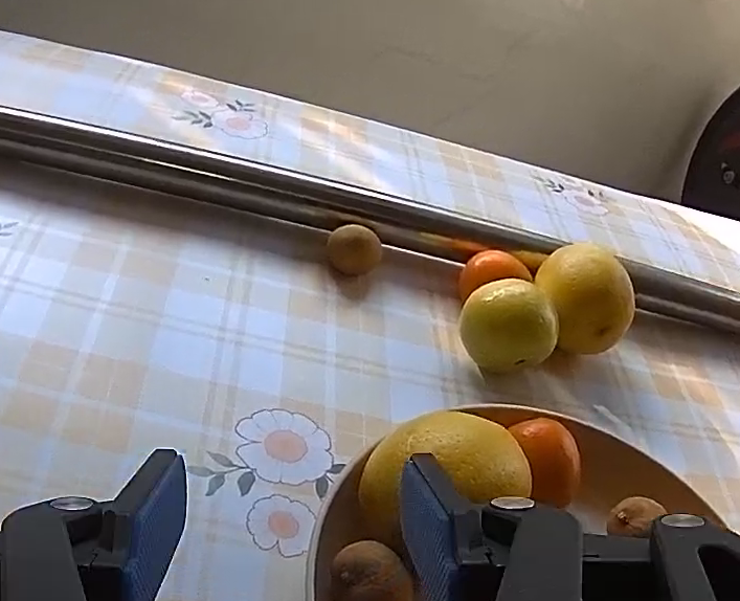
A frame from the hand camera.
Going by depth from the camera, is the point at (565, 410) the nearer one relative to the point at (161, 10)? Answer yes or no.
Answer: Yes
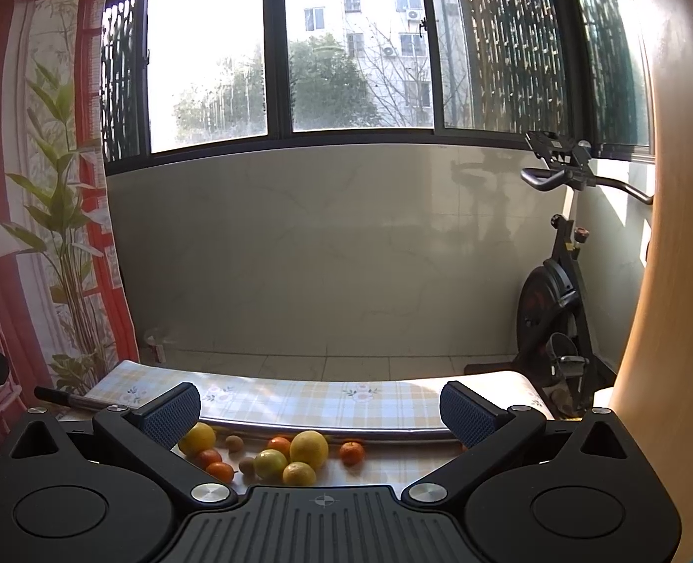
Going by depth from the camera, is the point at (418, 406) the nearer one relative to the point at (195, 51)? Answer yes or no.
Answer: Yes
